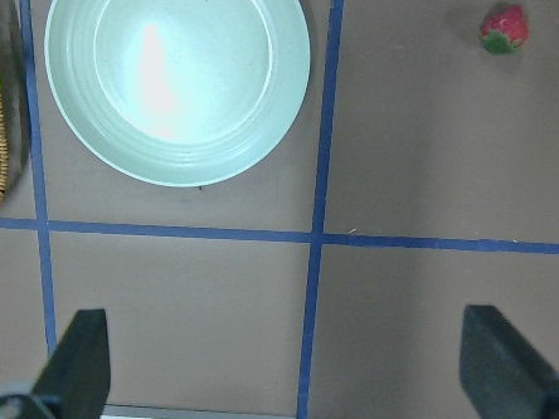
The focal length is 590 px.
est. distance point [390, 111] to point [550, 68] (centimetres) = 12
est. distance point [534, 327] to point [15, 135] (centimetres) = 48
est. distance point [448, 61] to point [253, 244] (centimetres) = 22
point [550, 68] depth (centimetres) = 46
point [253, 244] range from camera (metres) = 0.51
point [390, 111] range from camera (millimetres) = 468
